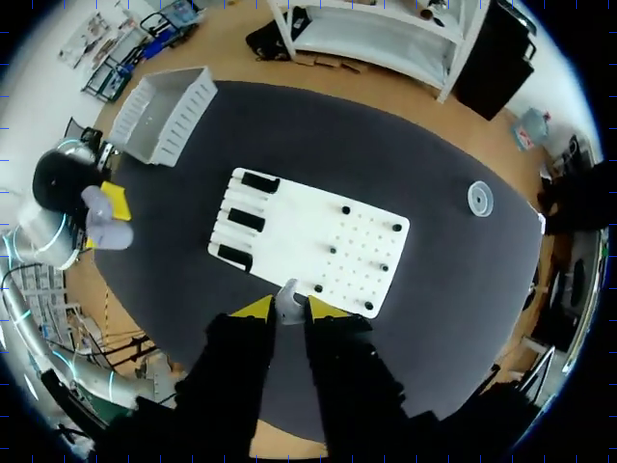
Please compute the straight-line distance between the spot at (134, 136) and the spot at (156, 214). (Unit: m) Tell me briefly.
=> Best guess: 0.325 m.
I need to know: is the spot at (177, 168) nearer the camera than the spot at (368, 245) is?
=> no
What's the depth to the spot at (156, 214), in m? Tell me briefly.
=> Somewhere near 0.375 m.
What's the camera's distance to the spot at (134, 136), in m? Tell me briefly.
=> Around 0.439 m.
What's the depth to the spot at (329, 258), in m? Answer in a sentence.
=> It's 0.291 m away.
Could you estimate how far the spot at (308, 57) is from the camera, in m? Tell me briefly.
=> Roughly 1.136 m from the viewpoint.
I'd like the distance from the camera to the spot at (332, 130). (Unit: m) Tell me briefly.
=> Roughly 0.312 m.
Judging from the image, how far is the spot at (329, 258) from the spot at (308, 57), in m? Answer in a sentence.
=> My estimate is 1.550 m.
